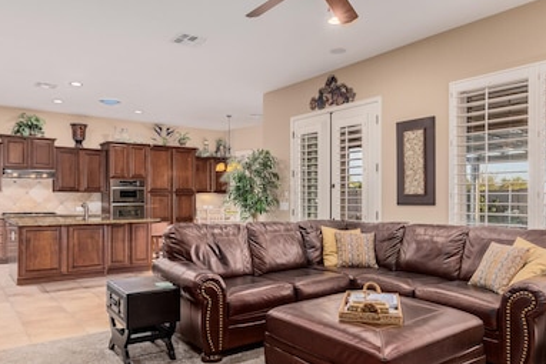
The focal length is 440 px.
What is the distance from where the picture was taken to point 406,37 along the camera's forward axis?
16.3 feet

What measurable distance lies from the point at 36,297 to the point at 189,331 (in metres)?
2.88

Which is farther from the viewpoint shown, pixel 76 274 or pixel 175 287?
pixel 76 274

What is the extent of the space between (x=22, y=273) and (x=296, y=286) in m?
4.28

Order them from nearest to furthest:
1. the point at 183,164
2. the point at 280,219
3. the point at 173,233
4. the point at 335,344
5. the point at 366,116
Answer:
the point at 335,344
the point at 173,233
the point at 366,116
the point at 280,219
the point at 183,164

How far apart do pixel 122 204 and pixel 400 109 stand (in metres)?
6.09

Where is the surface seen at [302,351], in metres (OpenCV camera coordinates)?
(0.18, 1.04, 2.69)

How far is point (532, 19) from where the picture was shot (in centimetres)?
417

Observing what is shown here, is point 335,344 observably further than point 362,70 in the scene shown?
No

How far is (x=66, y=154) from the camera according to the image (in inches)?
348

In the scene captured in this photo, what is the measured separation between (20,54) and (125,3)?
7.33 feet

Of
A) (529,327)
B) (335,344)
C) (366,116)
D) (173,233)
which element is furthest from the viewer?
(366,116)

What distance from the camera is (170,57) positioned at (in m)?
5.55

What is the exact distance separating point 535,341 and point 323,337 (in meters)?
1.52

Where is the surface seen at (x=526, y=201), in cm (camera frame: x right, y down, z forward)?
(237, 19, 418)

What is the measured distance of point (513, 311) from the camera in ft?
9.83

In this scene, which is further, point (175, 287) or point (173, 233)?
point (173, 233)

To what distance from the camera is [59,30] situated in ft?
15.2

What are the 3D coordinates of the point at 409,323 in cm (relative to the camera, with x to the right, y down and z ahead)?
(80, 83, 259)

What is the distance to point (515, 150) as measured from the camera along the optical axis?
14.0 ft

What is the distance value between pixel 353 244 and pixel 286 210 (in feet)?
8.01

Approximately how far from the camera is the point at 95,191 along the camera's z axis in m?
9.32

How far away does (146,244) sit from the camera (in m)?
7.20
